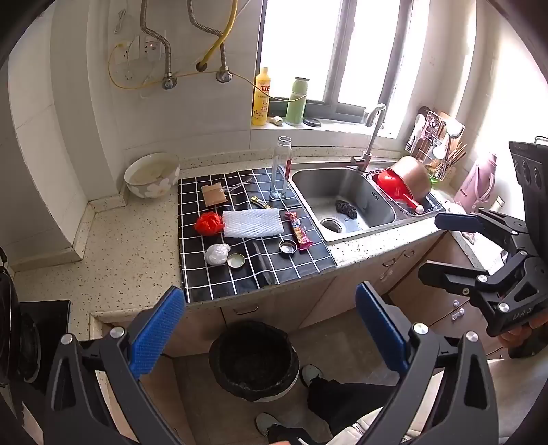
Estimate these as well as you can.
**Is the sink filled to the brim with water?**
No, it isn't

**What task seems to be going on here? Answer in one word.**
Cleaning

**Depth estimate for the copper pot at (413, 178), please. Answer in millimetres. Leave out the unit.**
728

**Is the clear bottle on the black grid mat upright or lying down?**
Upright

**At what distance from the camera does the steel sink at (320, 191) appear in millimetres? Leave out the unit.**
943

